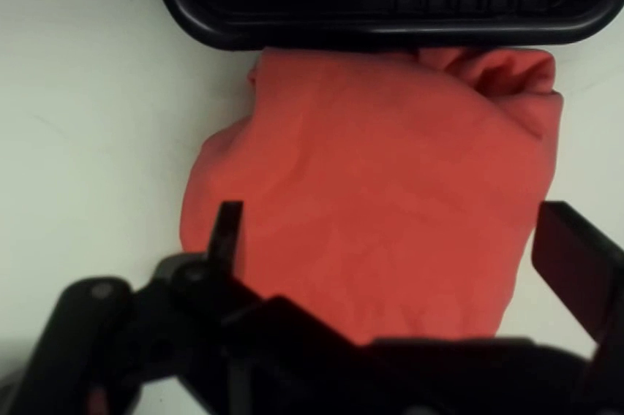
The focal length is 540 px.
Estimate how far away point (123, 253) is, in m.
0.330
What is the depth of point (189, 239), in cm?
26.6
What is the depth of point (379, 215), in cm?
25.8
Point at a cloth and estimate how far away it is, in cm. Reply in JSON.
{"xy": [385, 164], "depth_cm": 24.7}
